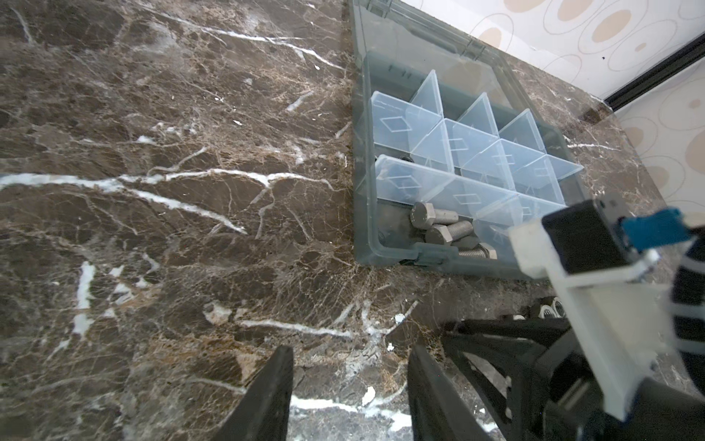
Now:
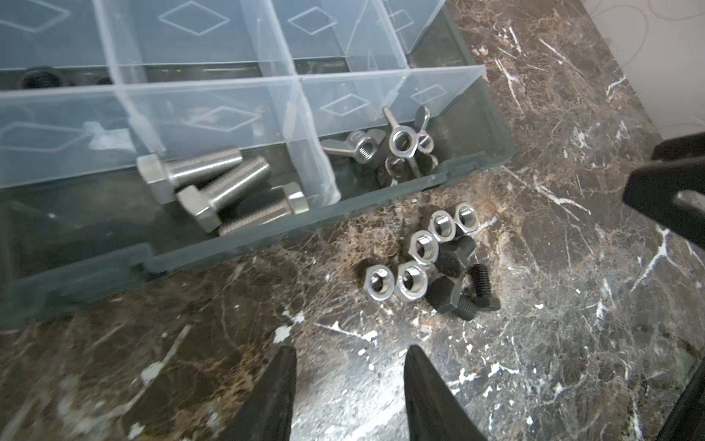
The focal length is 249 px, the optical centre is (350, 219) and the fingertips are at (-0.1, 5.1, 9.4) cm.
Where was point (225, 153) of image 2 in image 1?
[453, 213]
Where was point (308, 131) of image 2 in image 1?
[508, 220]
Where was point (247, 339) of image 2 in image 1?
[443, 325]
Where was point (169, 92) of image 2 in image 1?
[469, 183]
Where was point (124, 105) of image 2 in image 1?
[446, 182]
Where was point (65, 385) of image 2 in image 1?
[365, 303]
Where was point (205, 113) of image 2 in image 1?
[466, 194]
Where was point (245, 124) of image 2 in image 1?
[470, 203]
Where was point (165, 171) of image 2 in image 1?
[434, 213]
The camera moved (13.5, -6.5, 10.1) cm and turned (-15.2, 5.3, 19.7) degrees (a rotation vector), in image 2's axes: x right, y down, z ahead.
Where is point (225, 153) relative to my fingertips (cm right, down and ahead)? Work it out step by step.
Same point in image 1: (453, 213)
Lens distortion: small
Without the rotation = (453, 213) rotated by (15.2, -5.3, -19.7) degrees = (413, 115)
Disparity in x = 413 − 225 = 188 px
Pixels from centre = 413 − 350 = 63 px
Depth = (focal length × move right − pixels from centre × move ahead) / disparity = (249 × 13.5 − 63 × 10.1) / 188 = (3361.5 − 636.3) / 188 = 2725.2 / 188 = 14.5 cm
Right of the camera ≈ -7.3 cm
Down from the camera ≈ -3.6 cm
Offset = (right, down, depth) − fingertips = (-7.3, -3.6, 14.5) − (-0.1, 5.1, 9.4) = (-7.2, -8.7, 5.1) cm
Would closing now pinch that exact spot? no
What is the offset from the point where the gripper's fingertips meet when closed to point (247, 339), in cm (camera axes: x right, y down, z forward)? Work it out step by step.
Same point in image 1: (443, 325)
Lens distortion: small
Without the rotation = (443, 325) rotated by (15.2, -5.3, -19.7) degrees = (430, 223)
Disparity in x = 430 − 247 = 183 px
Pixels from centre = 430 − 350 = 80 px
Depth = (focal length × move right − pixels from centre × move ahead) / disparity = (249 × 13.5 − 80 × 10.1) / 183 = (3361.5 − 808) / 183 = 2553.5 / 183 = 14.0 cm
Right of the camera ≈ -5.8 cm
Down from the camera ≈ 6.3 cm
Offset = (right, down, depth) − fingertips = (-5.8, 6.3, 14.0) − (-0.1, 5.1, 9.4) = (-5.7, 1.2, 4.6) cm
Would closing now pinch that exact spot? no
